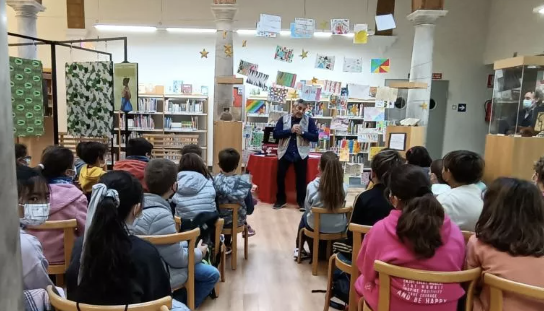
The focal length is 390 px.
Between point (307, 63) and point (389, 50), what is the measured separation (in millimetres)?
1826

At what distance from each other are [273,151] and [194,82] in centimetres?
348

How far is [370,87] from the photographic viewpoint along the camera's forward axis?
6.86 m

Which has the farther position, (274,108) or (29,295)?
(274,108)

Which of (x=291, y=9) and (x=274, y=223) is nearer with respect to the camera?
(x=274, y=223)

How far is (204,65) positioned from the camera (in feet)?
28.0

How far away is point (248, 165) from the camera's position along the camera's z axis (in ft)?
19.5

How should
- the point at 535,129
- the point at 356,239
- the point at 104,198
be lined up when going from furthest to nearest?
the point at 535,129 > the point at 356,239 > the point at 104,198

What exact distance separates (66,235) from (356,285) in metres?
1.62

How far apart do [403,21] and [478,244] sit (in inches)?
312

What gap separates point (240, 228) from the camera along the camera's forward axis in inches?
137

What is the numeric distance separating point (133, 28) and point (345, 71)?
458 centimetres

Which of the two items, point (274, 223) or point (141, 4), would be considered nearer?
point (274, 223)

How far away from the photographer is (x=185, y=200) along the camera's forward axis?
9.48ft

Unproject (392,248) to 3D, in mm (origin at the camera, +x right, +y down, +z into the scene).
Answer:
(521, 402, 1707)

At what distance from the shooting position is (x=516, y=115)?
434cm

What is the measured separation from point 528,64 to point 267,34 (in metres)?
3.31

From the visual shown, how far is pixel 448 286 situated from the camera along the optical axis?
1624mm

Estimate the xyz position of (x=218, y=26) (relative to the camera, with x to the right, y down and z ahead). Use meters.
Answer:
(-0.86, -2.07, 6.30)

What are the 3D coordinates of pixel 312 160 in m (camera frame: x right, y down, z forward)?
(0.59, 0.08, 5.64)

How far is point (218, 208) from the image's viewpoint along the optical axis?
3291 mm

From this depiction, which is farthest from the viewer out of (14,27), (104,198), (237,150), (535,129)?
(14,27)

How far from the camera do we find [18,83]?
4.31 metres
